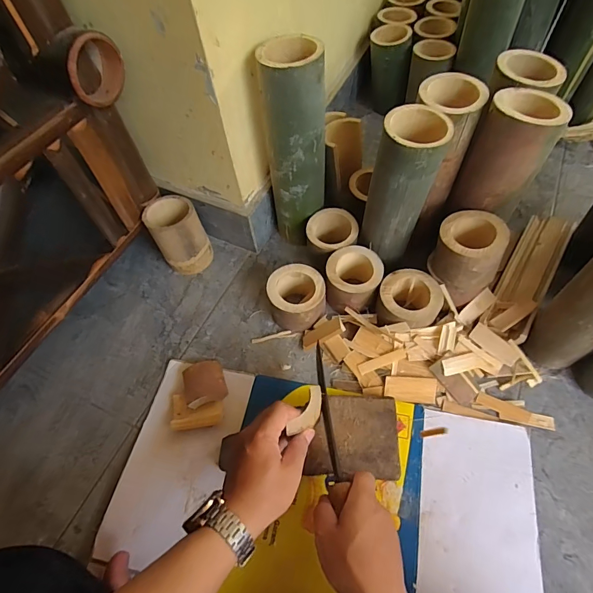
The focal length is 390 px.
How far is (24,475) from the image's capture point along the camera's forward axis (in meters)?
0.556

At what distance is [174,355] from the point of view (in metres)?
0.641

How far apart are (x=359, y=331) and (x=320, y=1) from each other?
0.590m

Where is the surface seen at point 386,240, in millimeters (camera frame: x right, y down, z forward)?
(144, -90, 619)

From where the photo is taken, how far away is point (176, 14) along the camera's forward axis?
0.433 m

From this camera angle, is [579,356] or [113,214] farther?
[113,214]

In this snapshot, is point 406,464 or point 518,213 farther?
point 518,213

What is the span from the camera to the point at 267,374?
61.5 centimetres

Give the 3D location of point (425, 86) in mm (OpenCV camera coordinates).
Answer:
(177, -287, 529)

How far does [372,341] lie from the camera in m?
0.594

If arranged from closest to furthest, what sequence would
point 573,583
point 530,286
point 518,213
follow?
1. point 573,583
2. point 530,286
3. point 518,213

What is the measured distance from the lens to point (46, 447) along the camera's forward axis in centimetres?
57.5

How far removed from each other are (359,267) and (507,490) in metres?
0.373

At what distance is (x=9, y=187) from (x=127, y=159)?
0.181m

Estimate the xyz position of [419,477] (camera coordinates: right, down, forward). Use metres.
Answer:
(0.164, 0.242, 0.517)

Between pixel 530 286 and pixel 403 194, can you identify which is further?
pixel 530 286

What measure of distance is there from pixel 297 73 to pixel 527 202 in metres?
0.552

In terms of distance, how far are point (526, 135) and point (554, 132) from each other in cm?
3.0

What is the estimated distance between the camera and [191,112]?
55.0 cm

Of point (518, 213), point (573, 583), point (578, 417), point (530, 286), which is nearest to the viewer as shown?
point (573, 583)

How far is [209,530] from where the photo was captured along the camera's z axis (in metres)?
0.358

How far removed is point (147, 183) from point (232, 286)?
0.228 m

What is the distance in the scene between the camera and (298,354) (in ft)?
2.062
